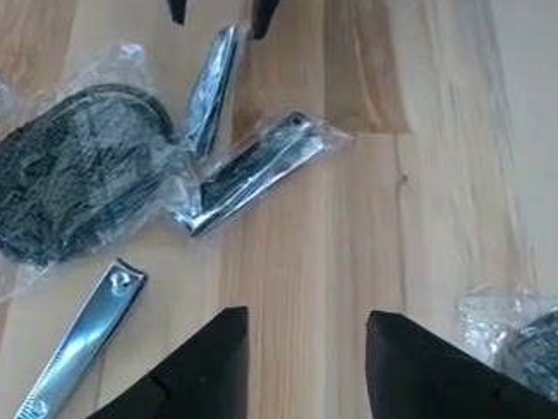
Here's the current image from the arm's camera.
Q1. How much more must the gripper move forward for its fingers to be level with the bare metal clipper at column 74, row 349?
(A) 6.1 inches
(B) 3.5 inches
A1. B

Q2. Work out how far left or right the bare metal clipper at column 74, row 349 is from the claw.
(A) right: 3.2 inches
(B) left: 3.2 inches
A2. B

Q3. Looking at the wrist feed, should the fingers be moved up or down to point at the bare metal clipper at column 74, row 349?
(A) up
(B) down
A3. B

